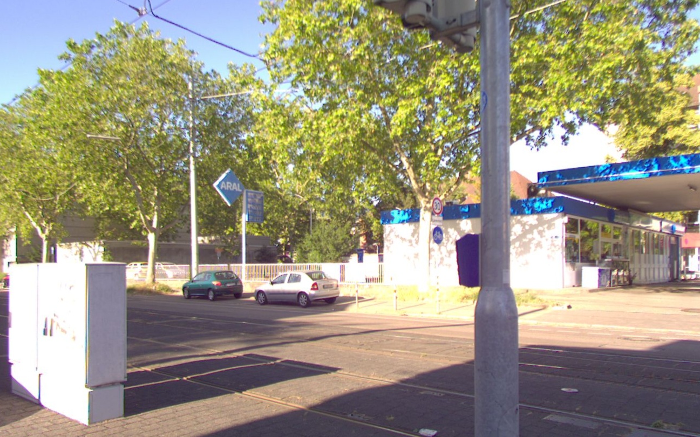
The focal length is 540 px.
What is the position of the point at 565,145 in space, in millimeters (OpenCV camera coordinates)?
(8232, -2683, 20772)

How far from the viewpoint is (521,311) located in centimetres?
1721

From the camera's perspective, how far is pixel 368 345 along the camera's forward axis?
9.18 meters

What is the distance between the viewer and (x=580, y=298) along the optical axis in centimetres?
1981

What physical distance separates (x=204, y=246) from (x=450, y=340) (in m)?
53.5

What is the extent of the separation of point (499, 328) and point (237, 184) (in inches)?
840

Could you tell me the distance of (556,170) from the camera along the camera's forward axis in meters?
22.8

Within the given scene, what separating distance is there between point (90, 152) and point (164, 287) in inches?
324

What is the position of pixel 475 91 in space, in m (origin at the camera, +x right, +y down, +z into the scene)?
(0.43, -0.42, 1.87)

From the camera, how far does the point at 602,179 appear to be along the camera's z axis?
21597 mm

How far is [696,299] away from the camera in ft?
61.1

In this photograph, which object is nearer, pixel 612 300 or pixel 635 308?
pixel 635 308

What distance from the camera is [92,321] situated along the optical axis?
462cm

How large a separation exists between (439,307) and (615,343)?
31.3 ft

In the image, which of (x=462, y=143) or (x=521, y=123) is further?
(x=462, y=143)

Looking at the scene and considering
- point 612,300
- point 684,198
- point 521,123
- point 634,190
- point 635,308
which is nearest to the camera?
point 521,123

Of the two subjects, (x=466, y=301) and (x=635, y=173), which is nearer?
(x=466, y=301)

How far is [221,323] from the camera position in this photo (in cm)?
1340

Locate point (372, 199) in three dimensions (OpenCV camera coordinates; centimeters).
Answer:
(265, -214, 6307)

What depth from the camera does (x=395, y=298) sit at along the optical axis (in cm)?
2158

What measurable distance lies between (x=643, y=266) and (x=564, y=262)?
13.1 metres

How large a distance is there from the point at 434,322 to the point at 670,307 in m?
7.88

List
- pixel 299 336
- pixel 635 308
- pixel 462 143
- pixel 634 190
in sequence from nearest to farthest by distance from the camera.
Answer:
pixel 299 336
pixel 635 308
pixel 462 143
pixel 634 190
